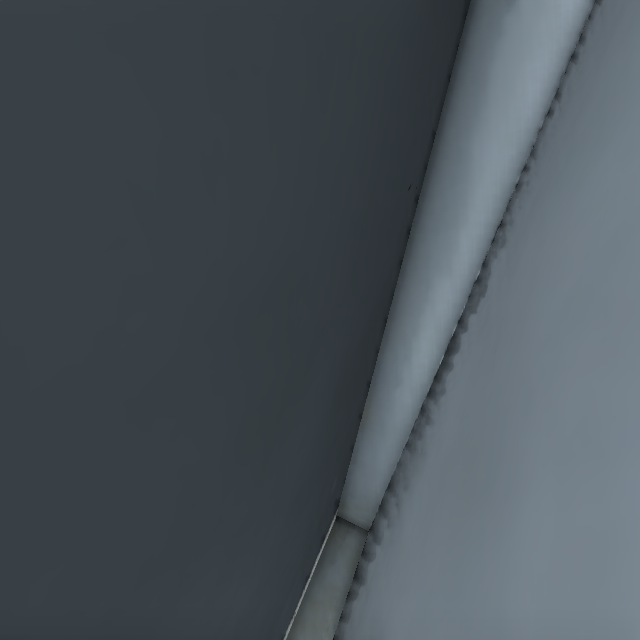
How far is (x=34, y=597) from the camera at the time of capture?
106mm

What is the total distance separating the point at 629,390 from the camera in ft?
0.266

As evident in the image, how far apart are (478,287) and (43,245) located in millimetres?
517

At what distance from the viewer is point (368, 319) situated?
0.500 meters

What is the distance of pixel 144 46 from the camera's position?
8.2cm

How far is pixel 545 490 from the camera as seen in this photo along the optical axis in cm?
10.3

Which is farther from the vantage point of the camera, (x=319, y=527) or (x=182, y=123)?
(x=319, y=527)

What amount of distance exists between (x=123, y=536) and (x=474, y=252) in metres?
0.559

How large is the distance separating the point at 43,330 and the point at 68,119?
0.144 feet

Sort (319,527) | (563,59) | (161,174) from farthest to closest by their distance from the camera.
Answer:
(319,527)
(563,59)
(161,174)

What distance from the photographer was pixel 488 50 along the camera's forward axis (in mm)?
428

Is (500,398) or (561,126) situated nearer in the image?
(500,398)

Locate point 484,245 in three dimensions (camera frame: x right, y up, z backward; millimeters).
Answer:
(244, 111, -556)

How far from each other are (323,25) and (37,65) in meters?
0.120

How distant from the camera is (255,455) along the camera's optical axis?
0.816ft

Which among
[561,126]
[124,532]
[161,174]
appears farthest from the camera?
[561,126]

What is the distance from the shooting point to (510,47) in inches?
16.49

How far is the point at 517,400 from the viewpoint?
157mm

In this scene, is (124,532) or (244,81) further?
(124,532)

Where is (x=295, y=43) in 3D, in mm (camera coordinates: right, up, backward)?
(-9, 98, -133)

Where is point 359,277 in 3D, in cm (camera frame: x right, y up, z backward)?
(3.8, 4.1, -36.1)

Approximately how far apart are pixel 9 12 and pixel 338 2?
0.441ft

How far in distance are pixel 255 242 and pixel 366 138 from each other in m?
0.134
